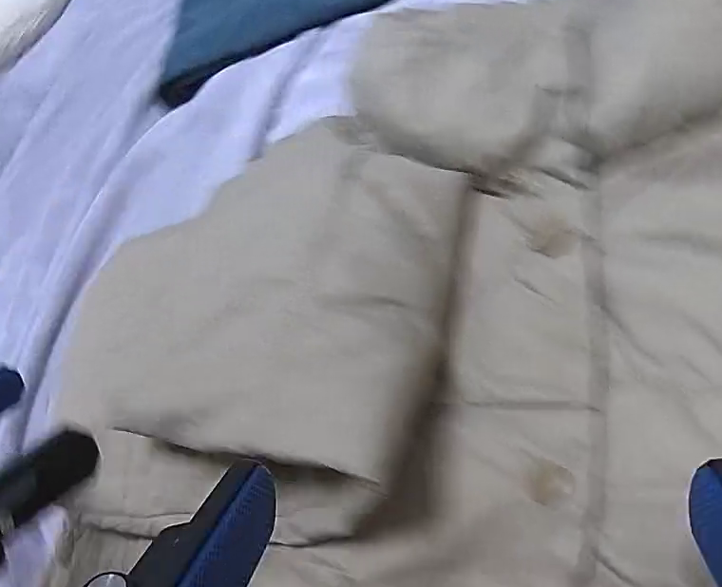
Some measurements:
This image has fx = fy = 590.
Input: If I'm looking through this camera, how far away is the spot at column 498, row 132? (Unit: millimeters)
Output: 261 millimeters
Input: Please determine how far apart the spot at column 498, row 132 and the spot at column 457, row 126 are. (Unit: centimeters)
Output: 2.0 centimeters
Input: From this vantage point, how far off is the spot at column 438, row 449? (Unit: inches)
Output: 8.8 inches
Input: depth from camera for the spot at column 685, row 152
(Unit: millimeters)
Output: 216 millimeters
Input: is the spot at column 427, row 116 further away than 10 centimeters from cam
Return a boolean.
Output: True
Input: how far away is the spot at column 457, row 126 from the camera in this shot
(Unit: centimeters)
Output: 26.9 centimeters
